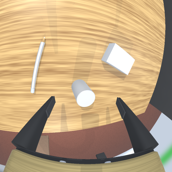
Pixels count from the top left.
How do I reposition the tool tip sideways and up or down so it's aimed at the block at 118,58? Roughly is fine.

right by 7 cm and up by 6 cm

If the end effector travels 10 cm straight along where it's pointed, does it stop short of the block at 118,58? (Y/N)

N

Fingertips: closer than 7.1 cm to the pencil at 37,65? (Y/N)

N

